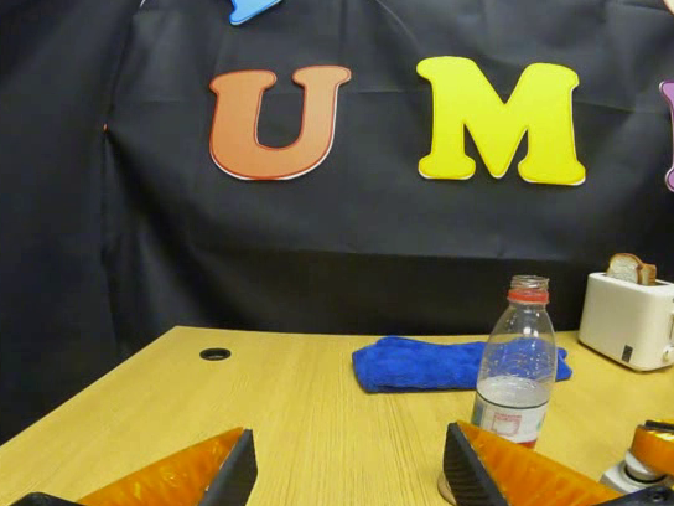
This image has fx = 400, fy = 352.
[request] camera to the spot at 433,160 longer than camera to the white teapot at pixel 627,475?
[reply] Yes.
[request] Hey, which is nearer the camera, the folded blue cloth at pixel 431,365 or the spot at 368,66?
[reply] The folded blue cloth at pixel 431,365.
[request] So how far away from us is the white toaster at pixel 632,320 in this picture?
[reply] 51.8 cm.
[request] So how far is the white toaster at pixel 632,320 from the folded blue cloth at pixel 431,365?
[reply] 36.3 cm.
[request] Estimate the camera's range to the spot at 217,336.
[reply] 68.7 cm.
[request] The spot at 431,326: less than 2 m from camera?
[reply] Yes.
